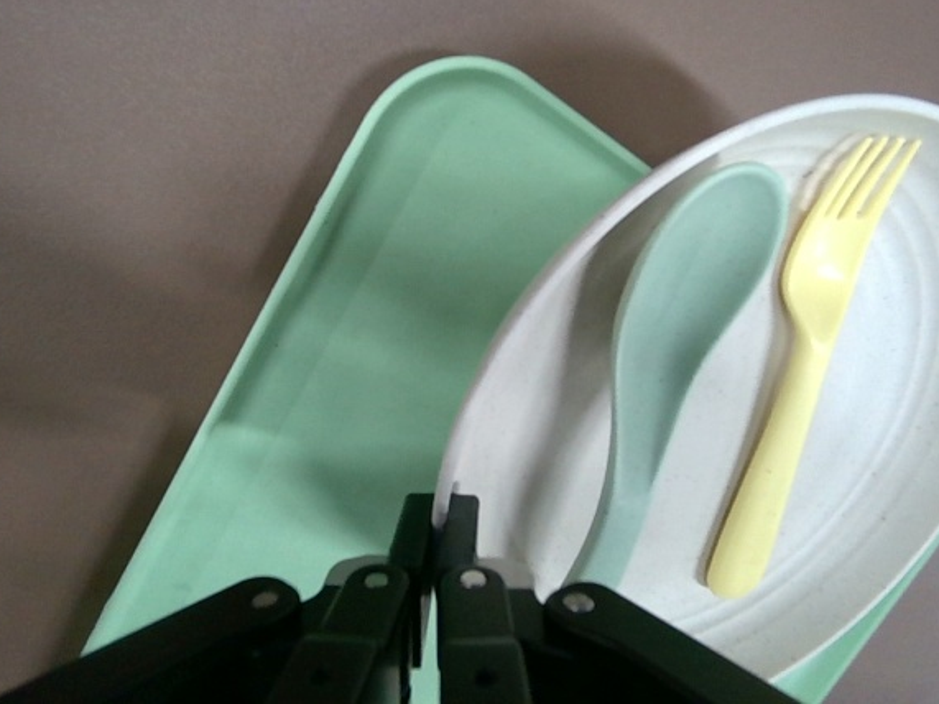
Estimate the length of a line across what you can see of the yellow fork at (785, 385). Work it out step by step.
Real size ≈ 15.4 cm
Endpoints: (712, 589), (876, 136)
Size in pixels = √((876 − 712)² + (589 − 136)²) = 482 px
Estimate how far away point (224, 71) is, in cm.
16.5
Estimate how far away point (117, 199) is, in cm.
16.7
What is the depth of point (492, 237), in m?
0.201
